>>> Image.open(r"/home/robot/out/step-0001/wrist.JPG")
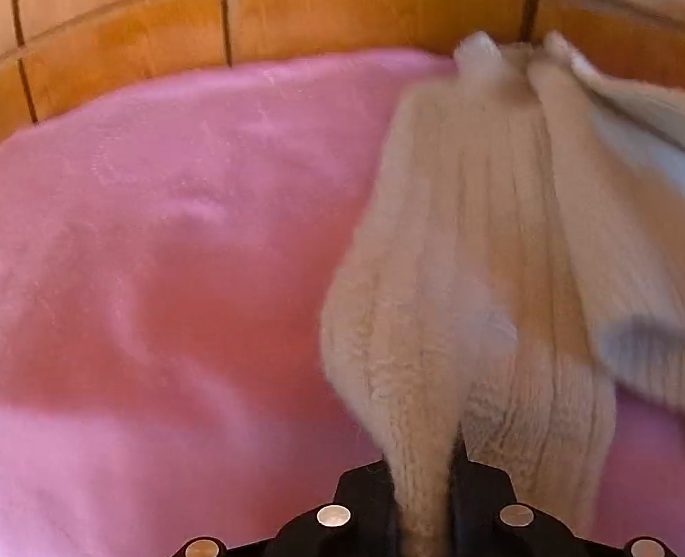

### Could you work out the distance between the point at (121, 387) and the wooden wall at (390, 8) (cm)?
roughly 51.3 cm

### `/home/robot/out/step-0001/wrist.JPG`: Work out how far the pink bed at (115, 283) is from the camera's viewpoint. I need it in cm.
roughly 22.9 cm

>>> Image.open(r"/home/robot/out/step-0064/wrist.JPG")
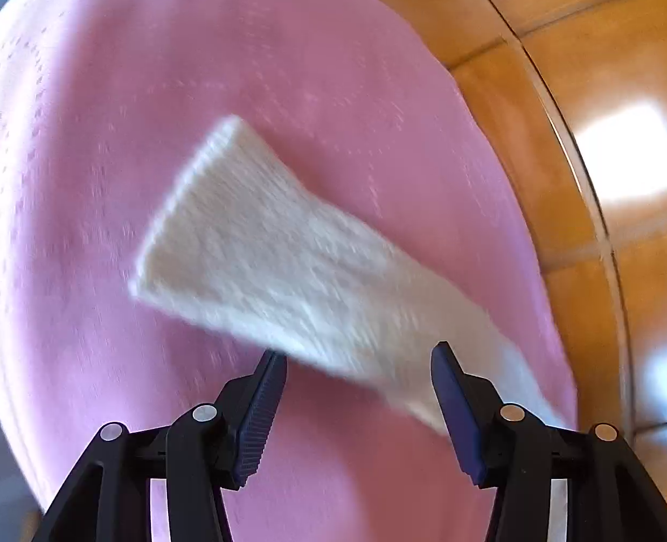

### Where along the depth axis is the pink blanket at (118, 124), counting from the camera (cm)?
roughly 9.9 cm

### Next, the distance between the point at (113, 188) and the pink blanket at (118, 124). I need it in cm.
roughly 2.8 cm

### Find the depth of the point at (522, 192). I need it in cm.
roughly 51.0 cm

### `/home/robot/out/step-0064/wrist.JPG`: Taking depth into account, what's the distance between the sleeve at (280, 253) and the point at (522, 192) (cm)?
roughly 53.7 cm

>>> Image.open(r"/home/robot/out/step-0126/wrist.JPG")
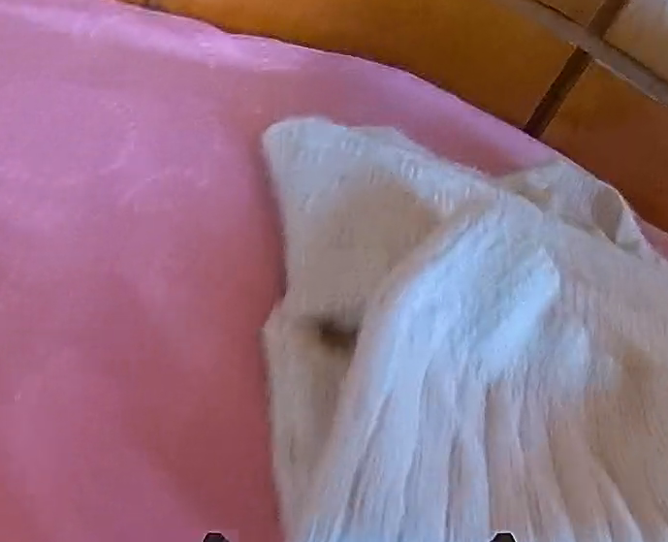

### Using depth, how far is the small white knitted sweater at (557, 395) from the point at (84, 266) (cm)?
roughly 21.2 cm

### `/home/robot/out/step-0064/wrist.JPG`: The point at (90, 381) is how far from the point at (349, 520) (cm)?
roughly 12.3 cm

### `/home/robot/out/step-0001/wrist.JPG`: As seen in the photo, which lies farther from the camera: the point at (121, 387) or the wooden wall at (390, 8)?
the wooden wall at (390, 8)

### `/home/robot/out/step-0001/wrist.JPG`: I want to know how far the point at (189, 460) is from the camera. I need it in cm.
roughly 15.4 cm

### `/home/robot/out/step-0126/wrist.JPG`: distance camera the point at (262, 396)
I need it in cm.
roughly 21.6 cm

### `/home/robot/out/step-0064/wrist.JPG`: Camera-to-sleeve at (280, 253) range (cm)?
roughly 13.1 cm

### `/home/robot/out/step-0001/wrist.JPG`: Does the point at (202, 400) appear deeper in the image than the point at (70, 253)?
no

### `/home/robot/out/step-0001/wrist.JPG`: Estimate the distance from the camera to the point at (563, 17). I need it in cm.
roughly 44.2 cm

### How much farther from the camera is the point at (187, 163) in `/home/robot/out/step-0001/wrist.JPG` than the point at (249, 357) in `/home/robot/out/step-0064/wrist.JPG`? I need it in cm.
19.5 cm

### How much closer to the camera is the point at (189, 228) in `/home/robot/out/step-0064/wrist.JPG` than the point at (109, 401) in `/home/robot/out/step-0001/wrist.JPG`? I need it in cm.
6.4 cm

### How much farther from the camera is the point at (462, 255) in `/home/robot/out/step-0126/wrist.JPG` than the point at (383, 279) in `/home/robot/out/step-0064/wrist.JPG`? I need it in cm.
13.0 cm

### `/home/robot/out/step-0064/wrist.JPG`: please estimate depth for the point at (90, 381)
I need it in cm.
roughly 7.7 cm

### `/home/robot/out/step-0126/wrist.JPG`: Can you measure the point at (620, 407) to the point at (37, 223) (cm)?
roughly 28.4 cm

